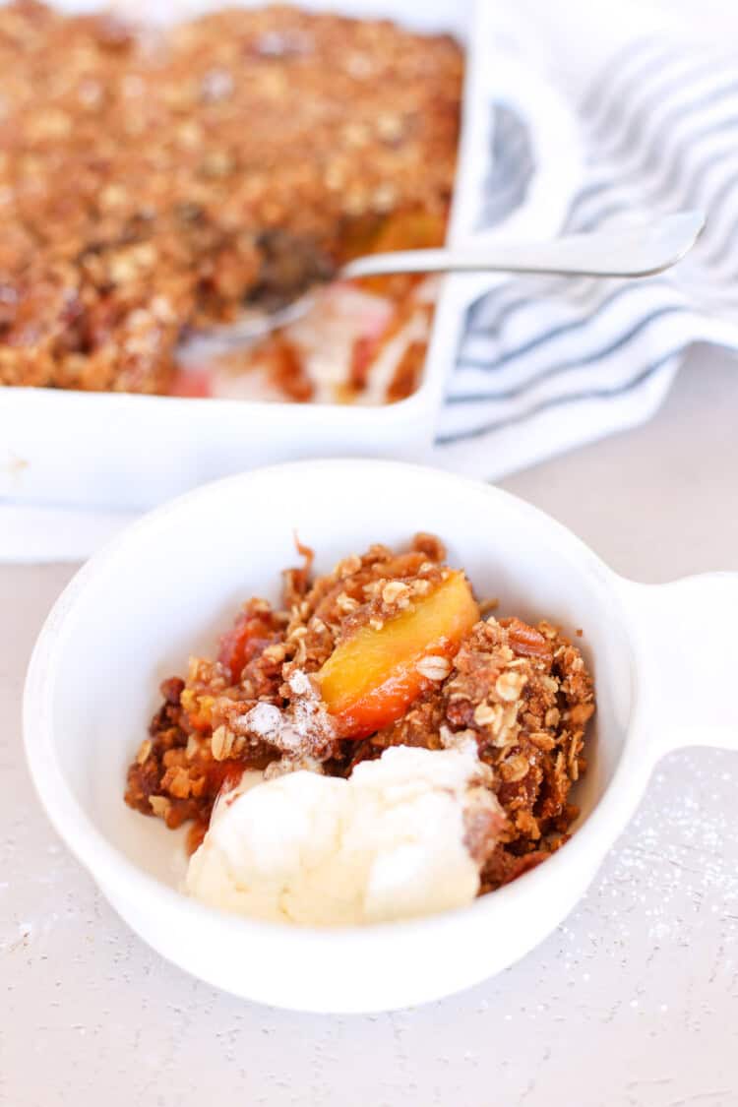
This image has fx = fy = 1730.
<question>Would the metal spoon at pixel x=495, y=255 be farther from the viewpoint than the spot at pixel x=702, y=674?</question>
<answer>yes</answer>
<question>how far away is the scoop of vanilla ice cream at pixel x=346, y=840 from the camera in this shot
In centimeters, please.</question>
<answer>about 35.5 cm</answer>
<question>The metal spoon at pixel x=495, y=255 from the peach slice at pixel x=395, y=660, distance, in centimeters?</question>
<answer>about 15.1 cm</answer>
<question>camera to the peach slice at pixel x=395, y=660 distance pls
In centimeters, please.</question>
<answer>about 38.8 cm</answer>
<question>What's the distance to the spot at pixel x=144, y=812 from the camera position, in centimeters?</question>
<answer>about 40.2 cm</answer>
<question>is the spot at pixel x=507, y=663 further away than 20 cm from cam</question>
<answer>yes</answer>
